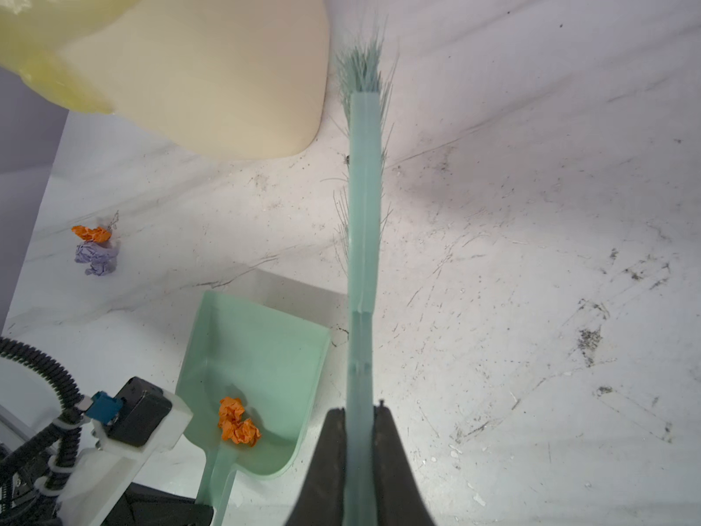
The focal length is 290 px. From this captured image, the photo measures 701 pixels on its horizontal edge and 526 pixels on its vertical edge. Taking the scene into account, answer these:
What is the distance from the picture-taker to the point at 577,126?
252 millimetres

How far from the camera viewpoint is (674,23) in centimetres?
23.6

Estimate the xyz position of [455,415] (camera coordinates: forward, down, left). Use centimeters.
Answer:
(26.1, 12.5, -9.2)

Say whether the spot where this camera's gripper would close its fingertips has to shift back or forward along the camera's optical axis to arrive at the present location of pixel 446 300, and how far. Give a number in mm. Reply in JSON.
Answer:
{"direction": "forward", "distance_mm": 177}

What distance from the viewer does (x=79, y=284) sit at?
436 mm

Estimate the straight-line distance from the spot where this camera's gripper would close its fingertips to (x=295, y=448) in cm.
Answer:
21.8

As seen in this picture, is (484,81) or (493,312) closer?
(493,312)

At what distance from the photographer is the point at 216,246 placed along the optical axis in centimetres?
36.3

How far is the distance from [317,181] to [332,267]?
0.301 ft

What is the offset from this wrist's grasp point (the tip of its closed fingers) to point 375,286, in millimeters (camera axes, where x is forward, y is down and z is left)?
(1, -41, -8)

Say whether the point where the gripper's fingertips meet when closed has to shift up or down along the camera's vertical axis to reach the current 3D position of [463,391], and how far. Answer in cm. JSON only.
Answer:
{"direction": "down", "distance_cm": 5.8}

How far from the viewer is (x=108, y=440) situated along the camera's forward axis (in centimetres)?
19.7

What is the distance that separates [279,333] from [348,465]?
23.2cm

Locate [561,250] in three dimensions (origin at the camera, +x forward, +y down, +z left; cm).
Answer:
(24.8, -1.0, -17.9)

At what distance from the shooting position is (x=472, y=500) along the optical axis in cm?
25.1

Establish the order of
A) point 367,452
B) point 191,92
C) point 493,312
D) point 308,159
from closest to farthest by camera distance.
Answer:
point 367,452 < point 191,92 < point 493,312 < point 308,159

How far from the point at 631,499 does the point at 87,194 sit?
69.8 cm

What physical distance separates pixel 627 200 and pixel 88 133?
693 mm

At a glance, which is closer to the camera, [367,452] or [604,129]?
[367,452]

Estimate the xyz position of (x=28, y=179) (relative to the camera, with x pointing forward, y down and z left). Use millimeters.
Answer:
(500, -132, 539)

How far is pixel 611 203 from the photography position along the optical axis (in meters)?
0.239

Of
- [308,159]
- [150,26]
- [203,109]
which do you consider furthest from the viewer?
[308,159]

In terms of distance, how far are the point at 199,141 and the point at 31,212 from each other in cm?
43.1

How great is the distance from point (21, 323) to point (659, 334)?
2.580 feet

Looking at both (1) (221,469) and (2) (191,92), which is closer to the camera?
(2) (191,92)

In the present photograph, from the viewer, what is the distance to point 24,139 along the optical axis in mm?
484

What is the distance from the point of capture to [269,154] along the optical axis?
12.89 inches
